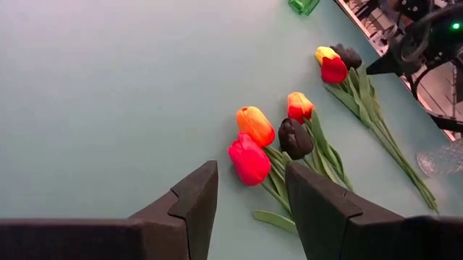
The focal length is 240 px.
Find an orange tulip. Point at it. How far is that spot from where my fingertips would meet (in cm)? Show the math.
Where the fingertips would meet: at (254, 172), depth ≈ 11.0 cm
Orange tulip: at (255, 126), depth ≈ 22.9 cm
Forward = object depth − fingertip depth = 22.9 − 11.0 = 11.9 cm
Right of the fingertips ≈ 1.1 cm
Down from the fingertips ≈ -2.5 cm
Distance = √(forward² + right² + down²) = √(11.9² + 1.1² + (-2.5)²) = 12.2 cm
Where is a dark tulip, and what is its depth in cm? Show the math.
Position in the image: (296, 144)
Opposite edges: (281, 125), (306, 154)
Span in pixels = √((306 − 281)² + (154 − 125)²) = 38 px
True span ≈ 4.2 cm
Distance from the camera = focal length × true span ÷ span in pixels = 240 × 4.2 ÷ 38 = 26.5 cm
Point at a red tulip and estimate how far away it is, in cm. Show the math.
Position in the image: (248, 156)
Opposite edges: (232, 143), (264, 179)
Span in pixels = √((264 − 232)² + (179 − 143)²) = 48 px
True span ≈ 4.4 cm
Distance from the camera = focal length × true span ÷ span in pixels = 240 × 4.4 ÷ 48 = 22.0 cm
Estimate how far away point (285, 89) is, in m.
0.329
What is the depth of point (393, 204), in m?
0.347
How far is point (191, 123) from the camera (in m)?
0.226
